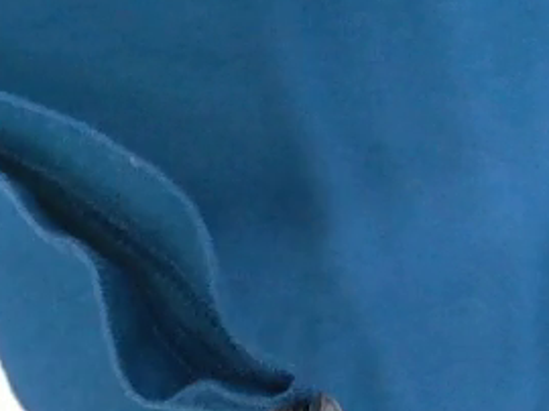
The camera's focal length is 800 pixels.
Guess how far the surface at (88, 285) is from the lens. (in cm)
Around 21.4 cm.
distance the surface at (110, 287) and the surface at (175, 257)
(in cm)
I'd say 1.9 cm.
Where along the depth axis is the surface at (5, 328), counting from the camera, in cm?
About 21.7 cm.
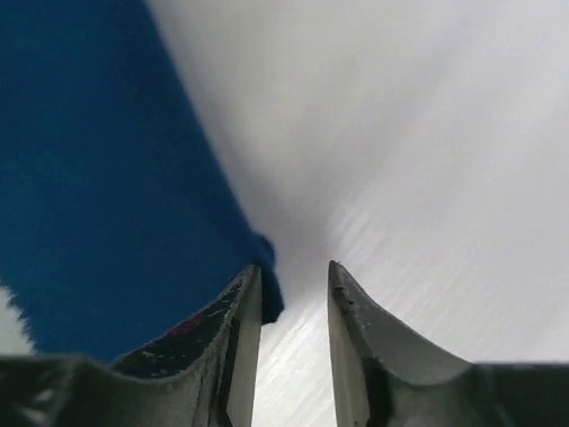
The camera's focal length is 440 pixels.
Guess how far the surface at (379, 56) is from the lens. (in cm)
Around 16.5 cm.
distance the surface at (12, 25) and the surface at (349, 114)
(in cm)
I'd say 11.3 cm.
Where along the depth axis is the surface at (213, 356), counting from the camera, in cm?
About 7.7 cm.
